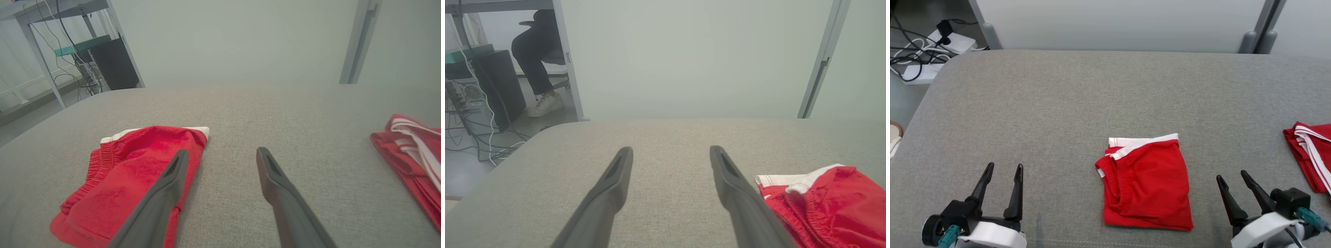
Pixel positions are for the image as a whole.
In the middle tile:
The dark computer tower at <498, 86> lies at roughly 1214 millimetres from the camera.
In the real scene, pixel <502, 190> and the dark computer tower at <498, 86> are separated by 1241 millimetres, point to point.
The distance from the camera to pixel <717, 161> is 91 millimetres.
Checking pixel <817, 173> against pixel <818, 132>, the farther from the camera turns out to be pixel <818, 132>.
